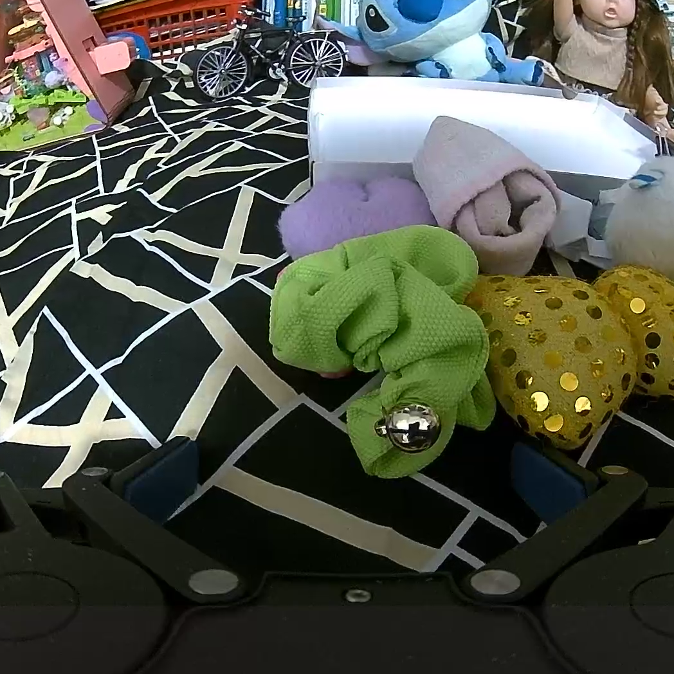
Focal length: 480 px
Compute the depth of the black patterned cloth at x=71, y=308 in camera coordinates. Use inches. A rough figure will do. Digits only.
8
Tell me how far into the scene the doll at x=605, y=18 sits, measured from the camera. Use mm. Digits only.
400
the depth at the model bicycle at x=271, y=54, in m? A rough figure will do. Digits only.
0.49
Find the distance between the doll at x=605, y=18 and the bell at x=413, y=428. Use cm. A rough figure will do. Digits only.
53
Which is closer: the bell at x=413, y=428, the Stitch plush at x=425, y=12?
bell
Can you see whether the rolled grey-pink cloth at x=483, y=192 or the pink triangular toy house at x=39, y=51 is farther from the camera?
pink triangular toy house
